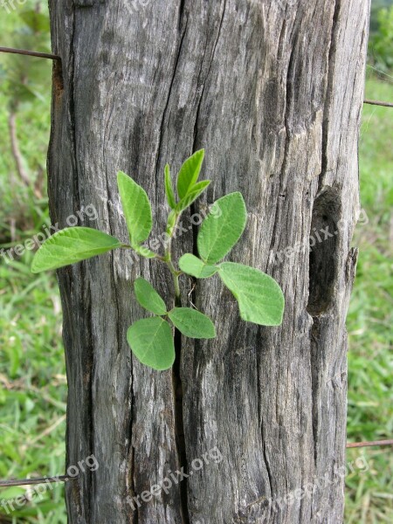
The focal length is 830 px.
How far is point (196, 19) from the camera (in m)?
0.468
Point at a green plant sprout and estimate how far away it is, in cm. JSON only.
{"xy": [203, 266], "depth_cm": 46.3}
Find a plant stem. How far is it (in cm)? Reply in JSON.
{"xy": [170, 263], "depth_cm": 47.0}
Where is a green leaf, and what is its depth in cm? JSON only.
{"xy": [72, 248], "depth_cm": 44.7}
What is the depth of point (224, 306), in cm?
50.2
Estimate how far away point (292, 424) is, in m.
0.531
